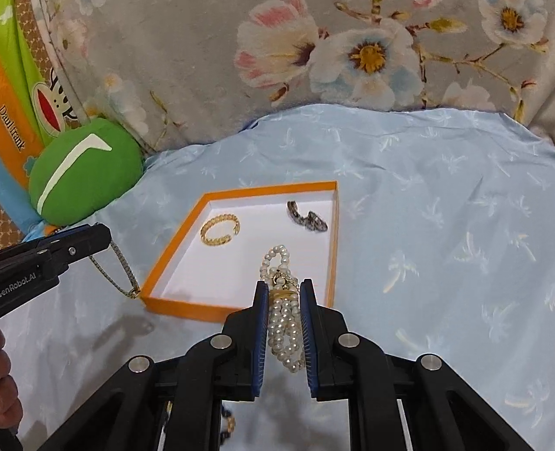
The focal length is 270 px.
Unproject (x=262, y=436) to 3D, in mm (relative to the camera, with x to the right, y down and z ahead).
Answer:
(-13, 160, 158)

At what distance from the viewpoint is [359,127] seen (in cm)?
44.0

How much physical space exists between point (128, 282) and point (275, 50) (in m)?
0.466

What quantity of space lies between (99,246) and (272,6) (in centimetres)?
45.6

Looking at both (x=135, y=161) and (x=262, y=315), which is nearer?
(x=262, y=315)

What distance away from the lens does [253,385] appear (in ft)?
0.200

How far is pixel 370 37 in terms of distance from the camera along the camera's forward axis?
36.4 centimetres

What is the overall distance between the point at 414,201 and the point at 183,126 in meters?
0.537

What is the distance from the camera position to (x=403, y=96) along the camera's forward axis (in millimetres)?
445

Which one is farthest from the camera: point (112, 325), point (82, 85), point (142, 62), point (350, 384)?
point (82, 85)

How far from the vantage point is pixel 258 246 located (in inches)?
13.12

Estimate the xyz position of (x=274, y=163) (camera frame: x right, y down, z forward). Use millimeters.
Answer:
(-5, -110, 472)

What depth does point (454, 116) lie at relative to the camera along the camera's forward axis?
416 millimetres

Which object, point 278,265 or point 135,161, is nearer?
point 278,265

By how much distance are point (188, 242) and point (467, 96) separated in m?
0.576

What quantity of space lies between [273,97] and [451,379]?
55.9 cm

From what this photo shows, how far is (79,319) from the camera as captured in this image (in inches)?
11.30

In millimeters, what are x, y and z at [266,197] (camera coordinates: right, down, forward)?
(-16, -41, 391)

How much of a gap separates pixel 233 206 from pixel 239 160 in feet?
0.447

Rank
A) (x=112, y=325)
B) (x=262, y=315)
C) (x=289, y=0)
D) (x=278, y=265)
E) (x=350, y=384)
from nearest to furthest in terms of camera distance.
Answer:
1. (x=350, y=384)
2. (x=262, y=315)
3. (x=278, y=265)
4. (x=112, y=325)
5. (x=289, y=0)

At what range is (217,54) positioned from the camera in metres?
0.448

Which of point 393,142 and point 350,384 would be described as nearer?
point 350,384

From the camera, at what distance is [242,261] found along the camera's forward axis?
318 mm
